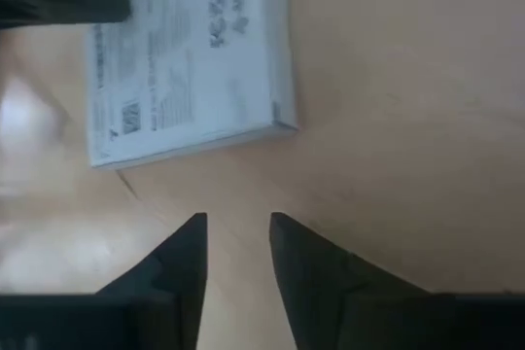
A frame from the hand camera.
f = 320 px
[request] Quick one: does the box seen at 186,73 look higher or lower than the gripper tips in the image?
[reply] Higher.
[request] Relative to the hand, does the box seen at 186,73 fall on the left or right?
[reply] Left.
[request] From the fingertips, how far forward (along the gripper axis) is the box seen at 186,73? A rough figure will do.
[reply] ~0.05 m.
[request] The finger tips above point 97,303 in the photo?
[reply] Yes.
